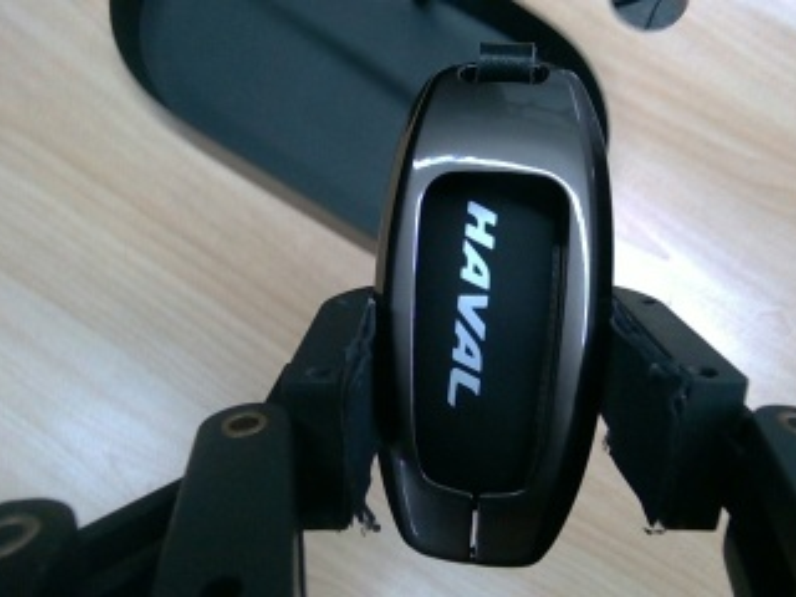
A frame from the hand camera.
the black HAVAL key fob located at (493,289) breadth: 39 millimeters
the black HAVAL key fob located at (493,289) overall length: 94 millimeters
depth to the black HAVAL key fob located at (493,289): 91 millimeters
